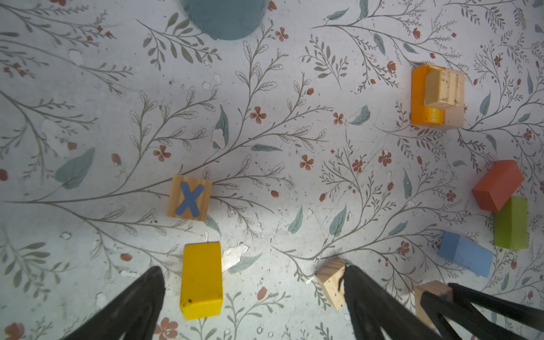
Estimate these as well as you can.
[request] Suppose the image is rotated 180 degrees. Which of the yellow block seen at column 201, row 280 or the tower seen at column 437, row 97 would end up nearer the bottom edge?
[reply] The tower.
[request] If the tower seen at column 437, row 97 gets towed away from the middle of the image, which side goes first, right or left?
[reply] Right.
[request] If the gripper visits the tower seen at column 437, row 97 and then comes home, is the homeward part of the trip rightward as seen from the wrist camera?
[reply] No.
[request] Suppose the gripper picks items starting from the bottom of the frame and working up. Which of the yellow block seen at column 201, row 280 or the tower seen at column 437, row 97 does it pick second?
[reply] The tower.
